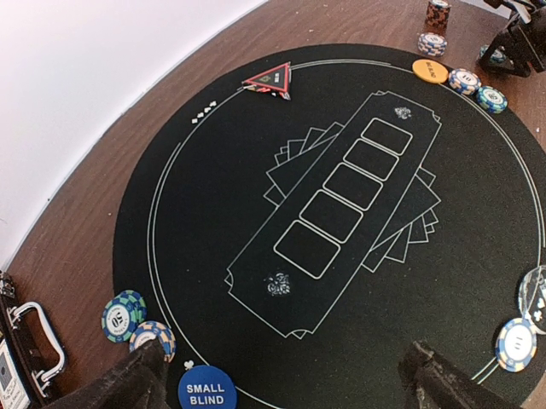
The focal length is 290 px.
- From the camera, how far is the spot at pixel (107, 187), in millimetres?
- 306mm, roughly.
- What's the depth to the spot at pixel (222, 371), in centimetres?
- Close to 19.1cm.
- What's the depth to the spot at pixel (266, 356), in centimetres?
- The camera is 19.5cm from the spot at pixel (266, 356).
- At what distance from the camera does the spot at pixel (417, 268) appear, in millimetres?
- Close to 206mm.
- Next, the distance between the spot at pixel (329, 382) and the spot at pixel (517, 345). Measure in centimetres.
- It's about 15.1cm.
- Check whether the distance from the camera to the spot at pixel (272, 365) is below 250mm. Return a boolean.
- true
